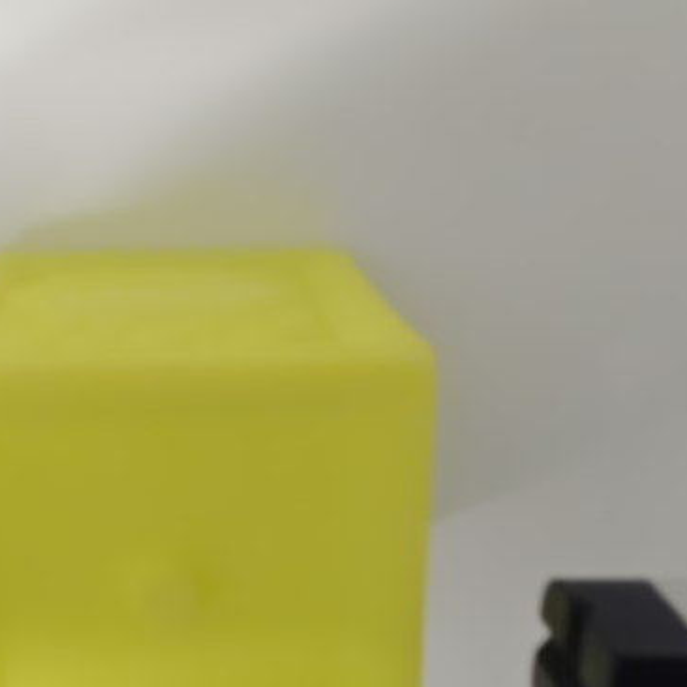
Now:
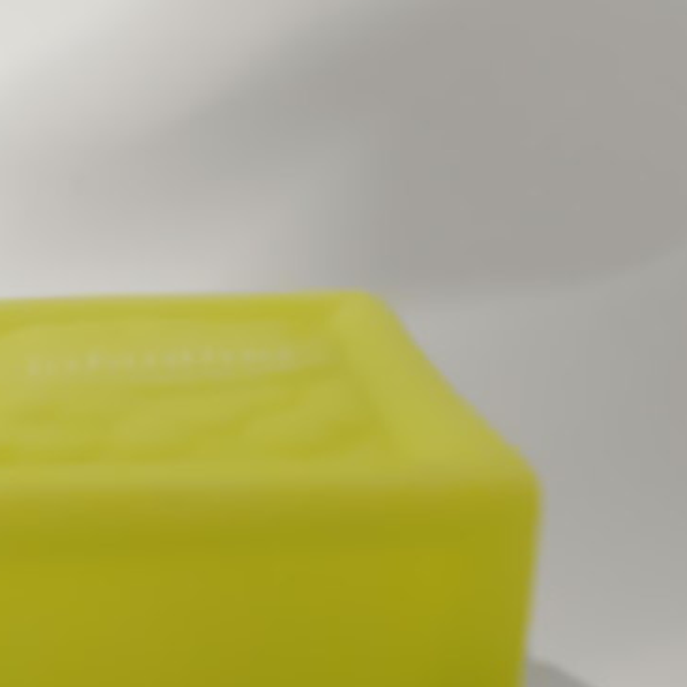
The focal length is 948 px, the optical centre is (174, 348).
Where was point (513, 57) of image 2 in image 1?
[674, 47]
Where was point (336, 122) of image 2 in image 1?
[409, 144]
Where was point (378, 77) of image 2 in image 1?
[472, 78]
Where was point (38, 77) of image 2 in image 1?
out of view
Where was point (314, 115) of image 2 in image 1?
[376, 133]
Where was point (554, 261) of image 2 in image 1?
out of view
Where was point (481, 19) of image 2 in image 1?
out of view
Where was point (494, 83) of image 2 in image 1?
[645, 86]
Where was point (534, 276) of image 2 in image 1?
out of view
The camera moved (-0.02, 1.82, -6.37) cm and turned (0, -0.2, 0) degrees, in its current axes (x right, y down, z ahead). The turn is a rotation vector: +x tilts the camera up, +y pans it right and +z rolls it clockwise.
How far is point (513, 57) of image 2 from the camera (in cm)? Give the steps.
Same point in image 1: (674, 47)
Lens distortion: small
With the camera's turn undone = (674, 47) rotated by (0, 0.2, 0) degrees = (678, 46)
Shift in x = 678 − 513 = 165 px
Pixels from centre = 678 − 174 = 504 px
Depth = (focal length × move right − pixels from centre × move ahead) / shift = (948 × (-0.02) − 504 × (-6.37)) / 165 = (-18.96 − (-3210.48)) / 165 = 3191.52 / 165 = 19.3 cm
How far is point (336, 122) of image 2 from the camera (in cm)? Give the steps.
Same point in image 1: (409, 144)
Lens distortion: small
With the camera's turn undone = (409, 144) rotated by (0, 0.2, 0) degrees = (413, 144)
Shift in x = 413 − 336 = 77 px
Pixels from centre = 413 − 174 = 239 px
Depth = (focal length × move right − pixels from centre × move ahead) / shift = (948 × (-0.02) − 239 × (-6.37)) / 77 = (-18.96 − (-1522.43)) / 77 = 1503.47 / 77 = 19.5 cm
